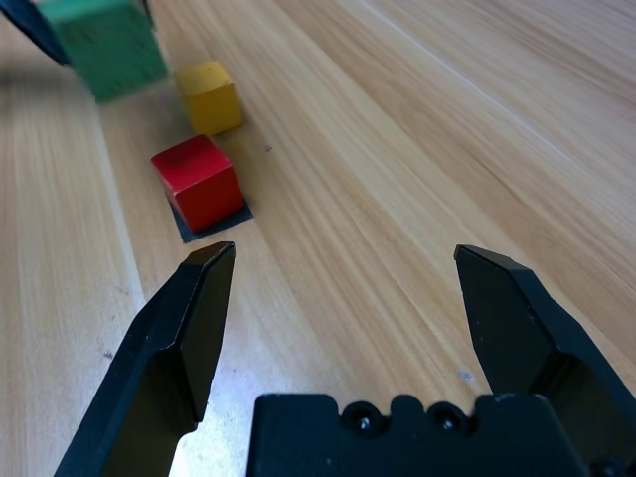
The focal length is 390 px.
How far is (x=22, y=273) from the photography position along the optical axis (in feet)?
0.81

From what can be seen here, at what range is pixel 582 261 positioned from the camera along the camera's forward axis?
0.718 ft

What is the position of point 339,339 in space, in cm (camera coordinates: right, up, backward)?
(1.4, -5.2, -20.5)

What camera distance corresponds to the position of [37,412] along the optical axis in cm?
19.3

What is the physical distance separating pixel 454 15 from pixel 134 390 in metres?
0.46

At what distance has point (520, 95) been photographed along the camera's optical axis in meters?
0.32

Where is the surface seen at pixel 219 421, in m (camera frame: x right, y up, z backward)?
(-0.044, -0.087, -0.186)

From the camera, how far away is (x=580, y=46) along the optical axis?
0.35 meters

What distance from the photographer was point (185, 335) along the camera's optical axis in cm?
8.3

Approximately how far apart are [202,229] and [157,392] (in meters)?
0.19

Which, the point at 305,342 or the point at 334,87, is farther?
the point at 334,87

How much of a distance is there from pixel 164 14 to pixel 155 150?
0.25 m

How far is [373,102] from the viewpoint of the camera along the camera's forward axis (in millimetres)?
331

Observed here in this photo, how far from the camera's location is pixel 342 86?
349 mm

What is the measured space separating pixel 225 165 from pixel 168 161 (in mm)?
37

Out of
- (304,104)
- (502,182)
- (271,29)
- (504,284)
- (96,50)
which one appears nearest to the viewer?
(504,284)

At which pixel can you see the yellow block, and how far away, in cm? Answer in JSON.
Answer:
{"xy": [209, 95], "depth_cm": 29.5}

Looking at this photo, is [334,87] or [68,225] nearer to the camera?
[68,225]
